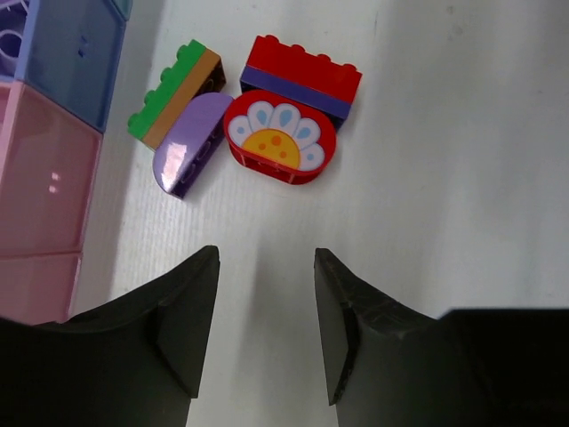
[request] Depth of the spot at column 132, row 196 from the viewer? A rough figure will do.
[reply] 22 cm.
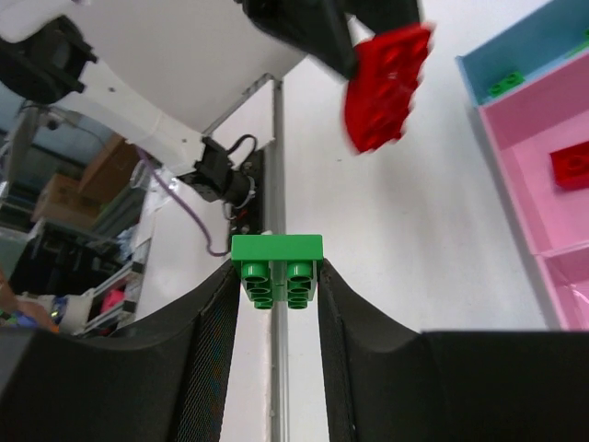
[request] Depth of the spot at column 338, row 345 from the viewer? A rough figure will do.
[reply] 8 cm.
